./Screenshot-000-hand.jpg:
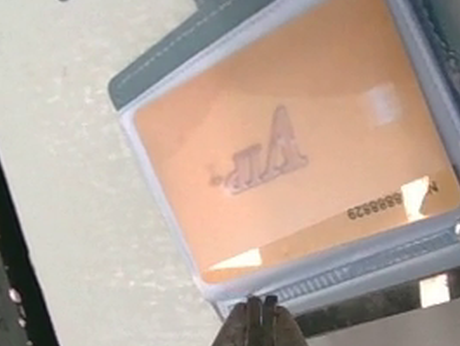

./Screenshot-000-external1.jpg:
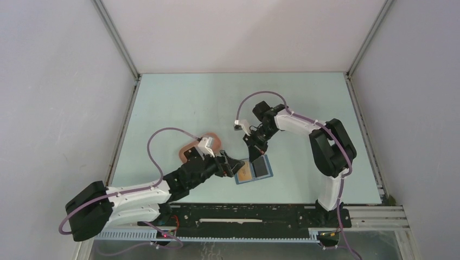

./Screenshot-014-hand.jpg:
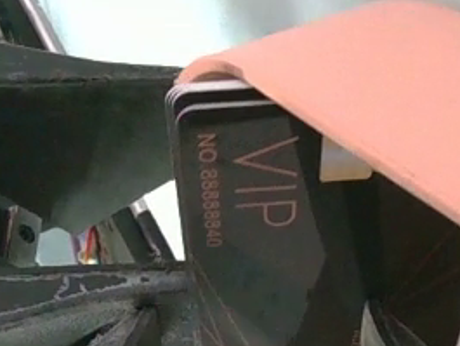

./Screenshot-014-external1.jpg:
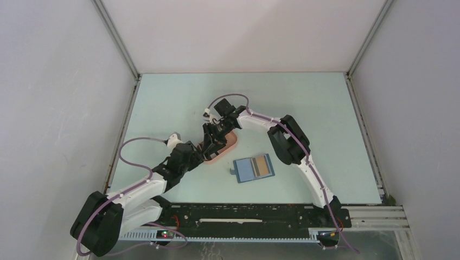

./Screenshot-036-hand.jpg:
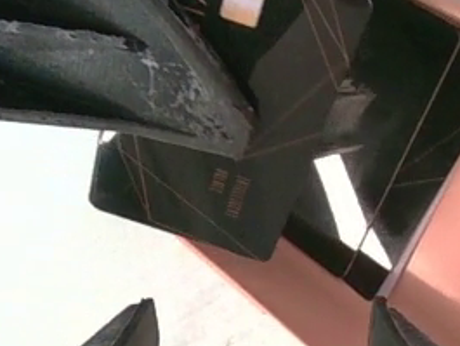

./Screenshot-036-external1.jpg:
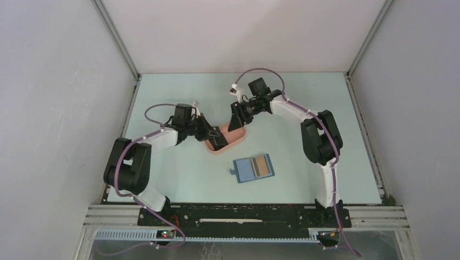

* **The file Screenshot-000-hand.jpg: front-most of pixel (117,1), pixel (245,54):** Pixel (245,54).
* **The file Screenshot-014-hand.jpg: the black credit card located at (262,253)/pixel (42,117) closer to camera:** The black credit card located at (262,253).
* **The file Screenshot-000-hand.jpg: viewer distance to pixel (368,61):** 16.8 centimetres.
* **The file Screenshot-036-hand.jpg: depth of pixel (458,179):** 21.6 centimetres.
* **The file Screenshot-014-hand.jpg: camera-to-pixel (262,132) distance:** 12.4 centimetres.
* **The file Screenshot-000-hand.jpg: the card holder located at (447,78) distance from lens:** 16.1 centimetres.
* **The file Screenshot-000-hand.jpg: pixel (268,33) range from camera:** 18.2 centimetres.
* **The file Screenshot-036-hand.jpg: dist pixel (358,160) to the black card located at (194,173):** 6.3 centimetres.
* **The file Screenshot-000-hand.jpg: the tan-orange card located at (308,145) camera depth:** 18.3 centimetres.
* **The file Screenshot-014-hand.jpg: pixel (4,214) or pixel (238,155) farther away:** Pixel (4,214).
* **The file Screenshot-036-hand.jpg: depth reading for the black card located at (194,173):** 20.0 centimetres.
